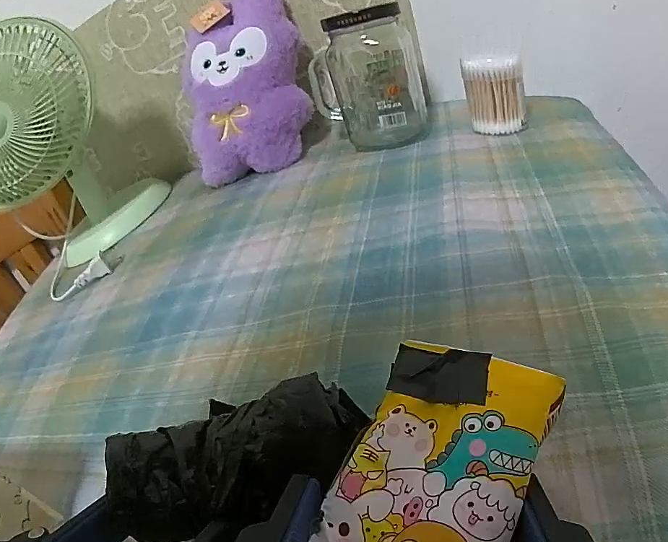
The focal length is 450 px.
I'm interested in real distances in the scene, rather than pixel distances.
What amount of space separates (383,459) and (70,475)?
0.699 ft

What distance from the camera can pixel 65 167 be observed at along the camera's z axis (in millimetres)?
424

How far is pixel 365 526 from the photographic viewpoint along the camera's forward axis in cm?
9.7

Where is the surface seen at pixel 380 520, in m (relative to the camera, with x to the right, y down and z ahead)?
(0.010, 0.061, 0.096)

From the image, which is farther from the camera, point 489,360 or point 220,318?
point 220,318

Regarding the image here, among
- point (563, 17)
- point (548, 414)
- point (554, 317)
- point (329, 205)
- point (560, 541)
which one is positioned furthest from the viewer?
point (563, 17)

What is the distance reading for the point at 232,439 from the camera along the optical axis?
0.428 ft

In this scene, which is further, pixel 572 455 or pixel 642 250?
pixel 642 250

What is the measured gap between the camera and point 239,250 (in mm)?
340

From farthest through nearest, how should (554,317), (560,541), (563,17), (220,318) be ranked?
(563,17) → (220,318) → (554,317) → (560,541)

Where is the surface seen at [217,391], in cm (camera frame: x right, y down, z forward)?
(-6.2, 6.0, 22.2)

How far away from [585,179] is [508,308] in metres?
0.15

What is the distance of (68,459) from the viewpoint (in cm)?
22.3

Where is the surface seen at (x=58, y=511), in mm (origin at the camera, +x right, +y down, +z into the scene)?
(-167, 121, 193)

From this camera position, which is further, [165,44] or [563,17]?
[165,44]

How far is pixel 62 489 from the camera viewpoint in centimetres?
20.5

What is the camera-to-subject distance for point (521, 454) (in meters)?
0.09

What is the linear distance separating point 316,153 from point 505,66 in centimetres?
21.2

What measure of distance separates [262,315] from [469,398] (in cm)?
17.0

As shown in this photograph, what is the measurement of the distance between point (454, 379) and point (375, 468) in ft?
0.11

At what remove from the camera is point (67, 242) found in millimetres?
516

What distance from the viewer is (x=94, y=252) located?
19.18 inches

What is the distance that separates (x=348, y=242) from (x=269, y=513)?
7.74 inches
